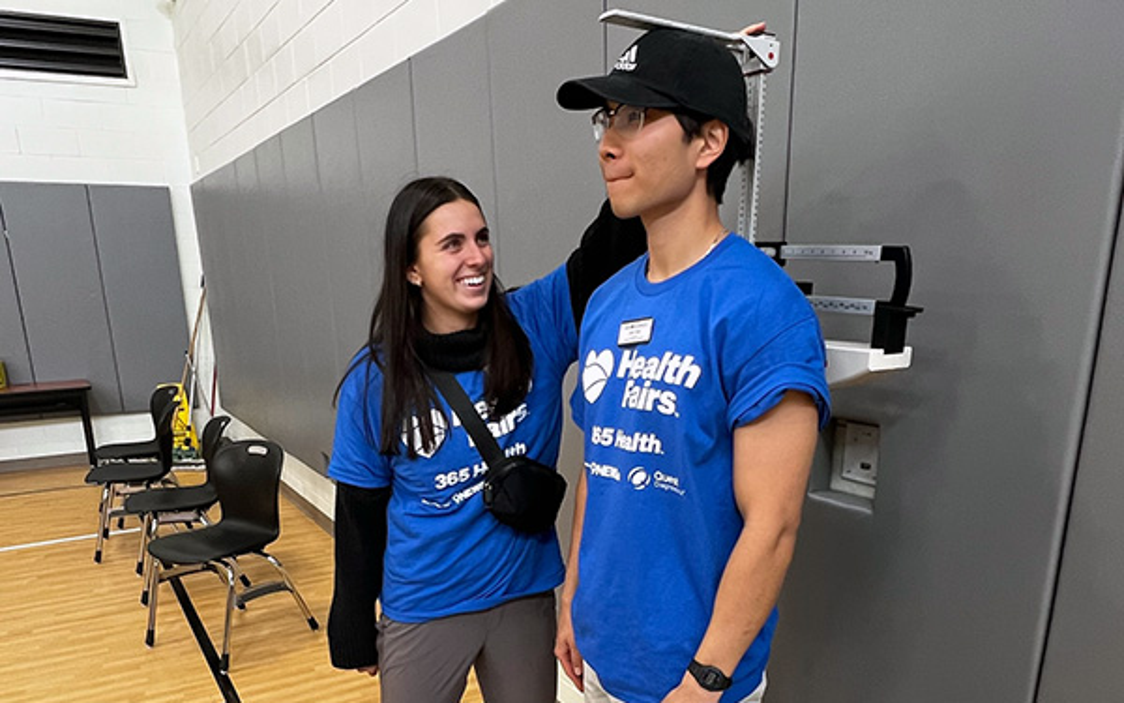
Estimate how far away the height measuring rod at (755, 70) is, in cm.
94.8
